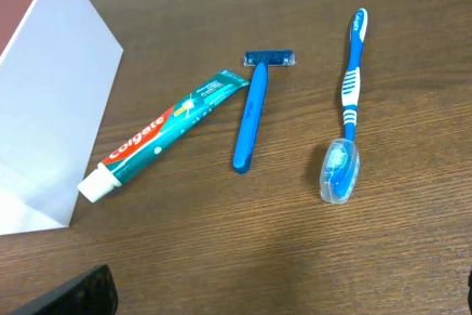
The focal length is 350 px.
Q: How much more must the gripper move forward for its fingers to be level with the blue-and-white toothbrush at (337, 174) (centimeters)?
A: 11.3 cm.
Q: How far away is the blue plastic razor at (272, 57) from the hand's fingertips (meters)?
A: 0.230 m.
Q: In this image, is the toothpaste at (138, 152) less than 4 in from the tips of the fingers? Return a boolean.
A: False
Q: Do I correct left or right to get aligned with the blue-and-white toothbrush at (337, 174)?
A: Right.
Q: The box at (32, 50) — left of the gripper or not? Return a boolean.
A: True
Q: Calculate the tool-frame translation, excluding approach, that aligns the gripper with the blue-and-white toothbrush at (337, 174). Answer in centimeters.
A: Right by 3.1 cm, down by 2.5 cm.
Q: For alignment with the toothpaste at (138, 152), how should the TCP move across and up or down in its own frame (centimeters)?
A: Left by 10.3 cm, down by 2.9 cm.
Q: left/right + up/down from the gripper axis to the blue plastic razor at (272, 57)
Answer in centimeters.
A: Left by 1.0 cm, up by 2.4 cm.
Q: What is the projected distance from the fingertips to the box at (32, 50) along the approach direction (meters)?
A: 0.166 m.
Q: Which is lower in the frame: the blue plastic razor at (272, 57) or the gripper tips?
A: The gripper tips.
